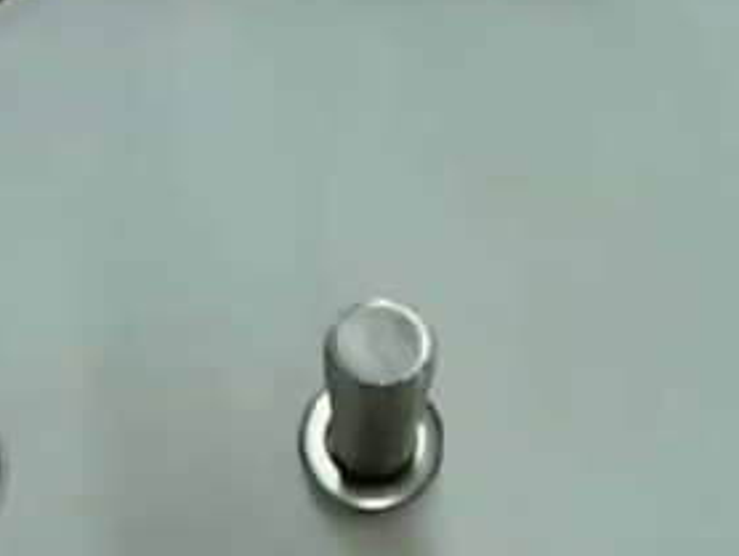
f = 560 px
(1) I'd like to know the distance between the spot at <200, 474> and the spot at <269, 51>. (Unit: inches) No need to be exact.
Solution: 8in
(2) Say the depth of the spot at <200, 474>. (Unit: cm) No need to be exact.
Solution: 14cm
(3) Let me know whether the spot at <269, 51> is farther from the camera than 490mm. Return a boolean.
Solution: false
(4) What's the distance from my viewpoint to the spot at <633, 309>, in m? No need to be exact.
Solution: 0.18m
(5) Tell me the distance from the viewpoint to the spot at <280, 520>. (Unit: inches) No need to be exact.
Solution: 5in
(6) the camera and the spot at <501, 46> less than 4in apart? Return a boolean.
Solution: false
